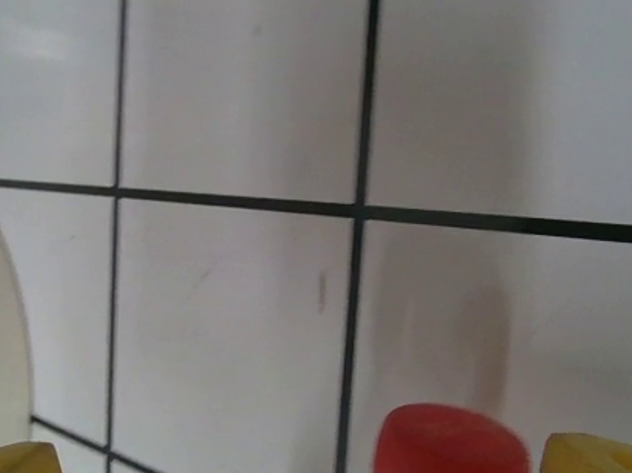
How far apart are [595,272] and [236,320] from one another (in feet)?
0.340

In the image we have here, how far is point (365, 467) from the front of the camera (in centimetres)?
16.6

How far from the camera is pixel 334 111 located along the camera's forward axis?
169mm

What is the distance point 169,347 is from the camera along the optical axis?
206mm

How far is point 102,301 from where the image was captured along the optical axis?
0.735ft

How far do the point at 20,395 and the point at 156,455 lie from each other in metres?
0.076

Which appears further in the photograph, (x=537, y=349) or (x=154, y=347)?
(x=154, y=347)

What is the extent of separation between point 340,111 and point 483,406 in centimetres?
8.5

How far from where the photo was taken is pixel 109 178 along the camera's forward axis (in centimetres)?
21.9

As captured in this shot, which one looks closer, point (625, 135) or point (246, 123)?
point (625, 135)

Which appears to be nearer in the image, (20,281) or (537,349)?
(537,349)

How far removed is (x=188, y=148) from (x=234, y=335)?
0.063m

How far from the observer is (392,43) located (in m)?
0.159

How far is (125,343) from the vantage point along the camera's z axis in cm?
21.8

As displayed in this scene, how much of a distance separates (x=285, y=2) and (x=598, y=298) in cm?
11.6

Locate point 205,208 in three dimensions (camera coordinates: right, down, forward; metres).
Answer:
(-0.036, -0.009, 0.195)

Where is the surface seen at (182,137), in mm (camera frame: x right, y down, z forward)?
(-44, -33, 200)

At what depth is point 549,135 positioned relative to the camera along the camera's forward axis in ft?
0.458

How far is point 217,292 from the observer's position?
19.3 cm

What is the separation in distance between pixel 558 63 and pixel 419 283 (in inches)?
2.38

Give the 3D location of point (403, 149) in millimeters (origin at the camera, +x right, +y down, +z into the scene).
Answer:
(22, -22, 158)

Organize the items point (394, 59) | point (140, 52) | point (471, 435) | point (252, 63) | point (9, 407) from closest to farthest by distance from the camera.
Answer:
point (471, 435), point (394, 59), point (252, 63), point (140, 52), point (9, 407)

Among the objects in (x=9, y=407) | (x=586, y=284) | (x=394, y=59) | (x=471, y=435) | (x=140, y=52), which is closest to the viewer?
(x=471, y=435)
